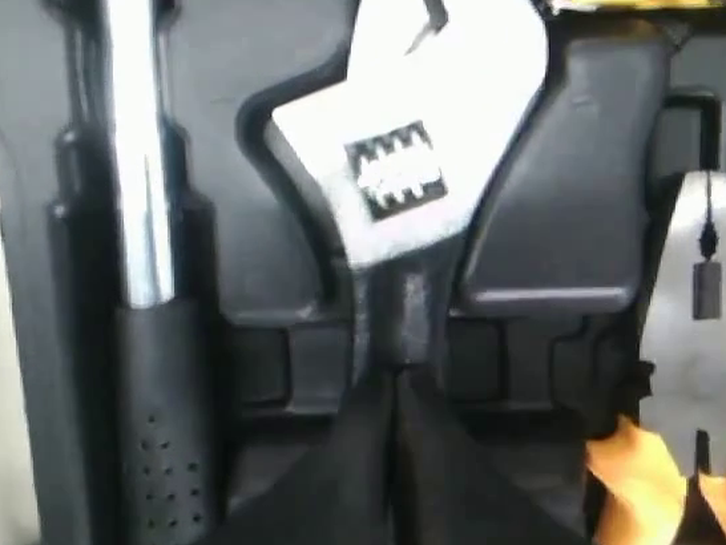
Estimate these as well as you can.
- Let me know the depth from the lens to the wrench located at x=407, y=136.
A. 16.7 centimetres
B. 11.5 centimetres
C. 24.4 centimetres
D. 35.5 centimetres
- B
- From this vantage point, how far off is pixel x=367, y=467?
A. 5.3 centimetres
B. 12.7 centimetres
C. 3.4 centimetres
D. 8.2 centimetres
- D
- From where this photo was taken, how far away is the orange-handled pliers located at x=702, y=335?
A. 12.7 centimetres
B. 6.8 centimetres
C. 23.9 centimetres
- A
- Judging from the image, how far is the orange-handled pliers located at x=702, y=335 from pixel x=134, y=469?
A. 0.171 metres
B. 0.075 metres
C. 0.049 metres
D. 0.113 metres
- D
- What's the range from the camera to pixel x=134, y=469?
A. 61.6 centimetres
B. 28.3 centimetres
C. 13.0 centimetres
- C
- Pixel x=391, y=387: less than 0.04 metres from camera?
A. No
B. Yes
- A
